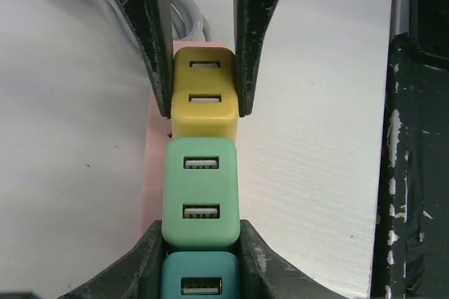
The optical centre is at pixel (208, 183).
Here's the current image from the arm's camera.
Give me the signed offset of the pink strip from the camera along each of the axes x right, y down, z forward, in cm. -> (-2.9, -2.2, 18.5)
